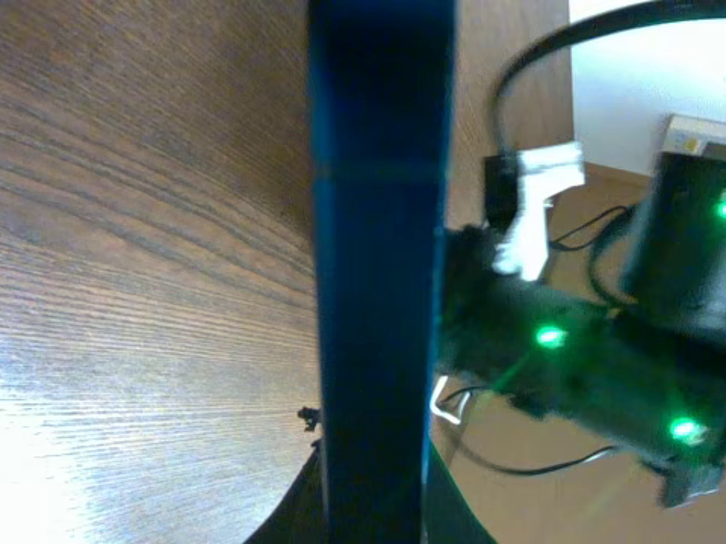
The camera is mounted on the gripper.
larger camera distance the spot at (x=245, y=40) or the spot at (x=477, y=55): the spot at (x=477, y=55)
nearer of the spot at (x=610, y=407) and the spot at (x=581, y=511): the spot at (x=610, y=407)
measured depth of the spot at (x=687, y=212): 6.7 inches
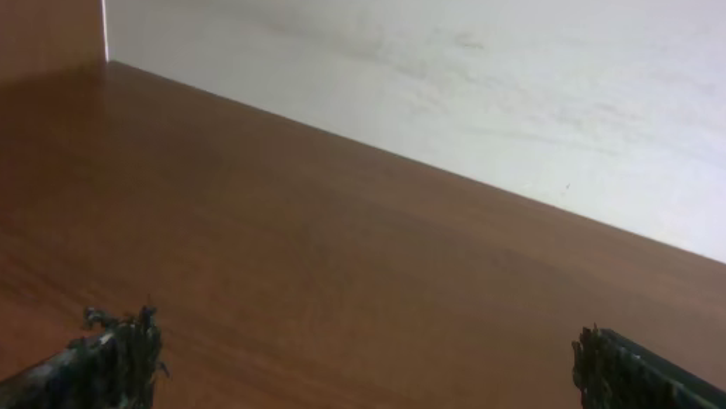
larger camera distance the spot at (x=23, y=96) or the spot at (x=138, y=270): the spot at (x=23, y=96)
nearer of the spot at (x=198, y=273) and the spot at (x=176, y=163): the spot at (x=198, y=273)
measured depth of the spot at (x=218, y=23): 24.6 inches
